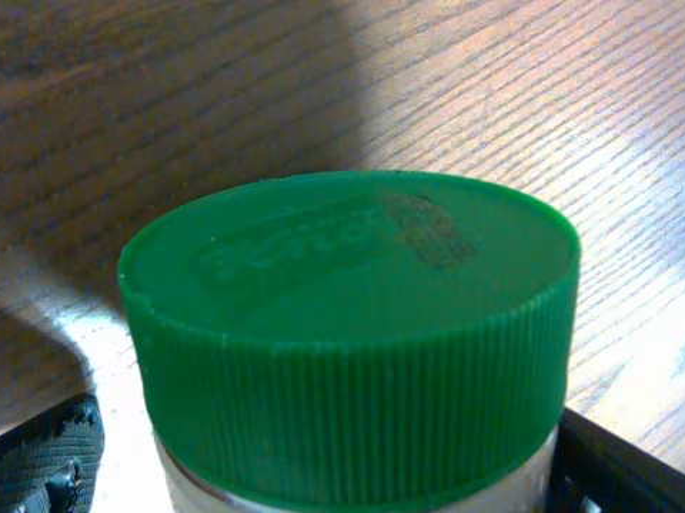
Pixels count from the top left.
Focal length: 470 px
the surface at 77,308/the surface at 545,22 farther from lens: The surface at 545,22.
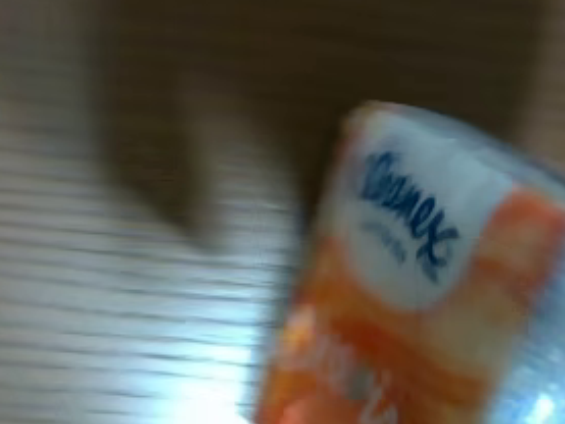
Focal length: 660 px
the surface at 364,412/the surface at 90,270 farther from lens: The surface at 90,270.
